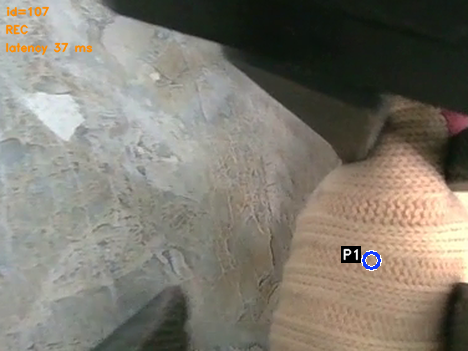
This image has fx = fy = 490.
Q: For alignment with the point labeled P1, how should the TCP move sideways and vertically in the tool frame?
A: It needs 0.009m right and 0.014m up.
